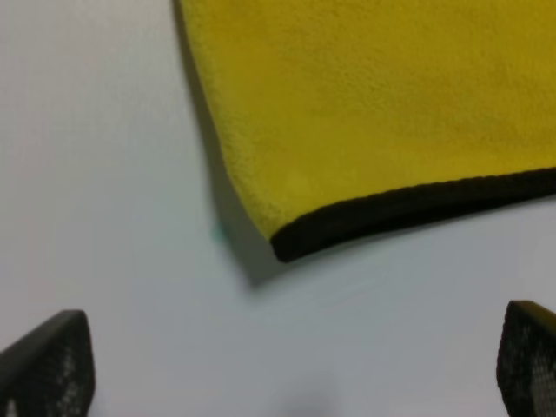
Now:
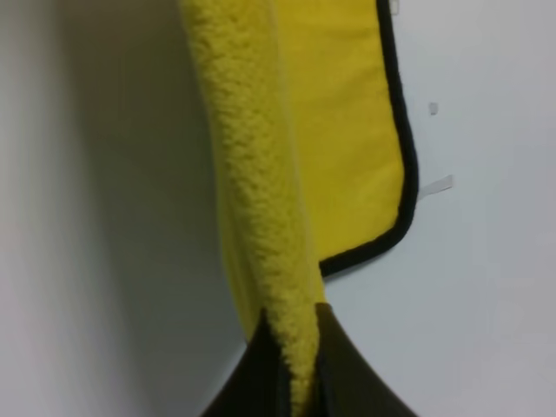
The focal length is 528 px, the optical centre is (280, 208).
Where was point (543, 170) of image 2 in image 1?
out of view
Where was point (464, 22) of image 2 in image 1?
out of view
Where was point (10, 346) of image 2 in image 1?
out of view
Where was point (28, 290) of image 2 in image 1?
out of view
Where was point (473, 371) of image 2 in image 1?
out of view
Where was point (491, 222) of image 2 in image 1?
out of view
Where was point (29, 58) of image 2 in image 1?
out of view
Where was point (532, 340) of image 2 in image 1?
out of view
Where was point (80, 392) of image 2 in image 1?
out of view
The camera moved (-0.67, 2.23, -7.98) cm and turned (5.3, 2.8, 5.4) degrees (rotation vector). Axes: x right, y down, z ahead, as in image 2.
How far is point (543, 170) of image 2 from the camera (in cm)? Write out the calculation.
Match in image 1: out of view, so can't triangulate
Depth ~ 34.8 cm
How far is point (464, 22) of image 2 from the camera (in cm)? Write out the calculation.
Match in image 1: out of view, so can't triangulate
Depth ~ 32.4 cm
